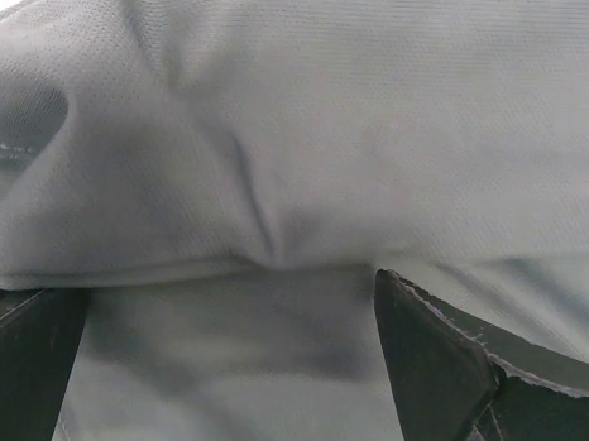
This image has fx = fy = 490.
How far do the fingertips need to slide left or right to match up with the cloth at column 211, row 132? -> About 0.4 cm left.
how much further forward from fingertips to the cloth -> About 2.5 cm along the axis.
